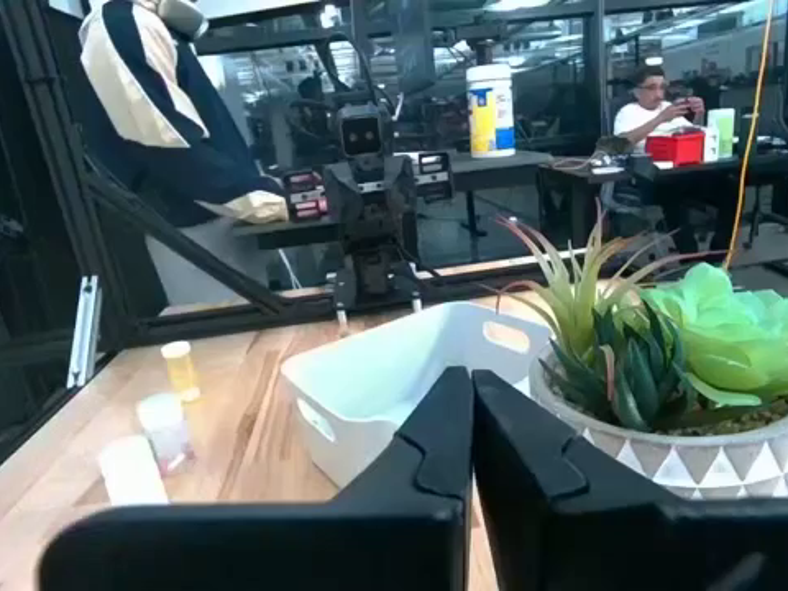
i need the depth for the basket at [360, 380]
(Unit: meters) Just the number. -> 0.477
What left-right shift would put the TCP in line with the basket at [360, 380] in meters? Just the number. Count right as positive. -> -0.068
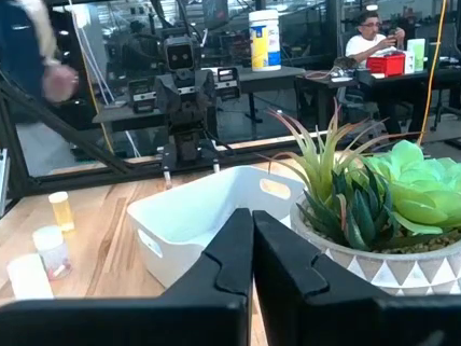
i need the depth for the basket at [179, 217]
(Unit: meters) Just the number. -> 0.477
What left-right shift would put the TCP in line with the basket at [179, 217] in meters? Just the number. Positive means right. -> -0.068
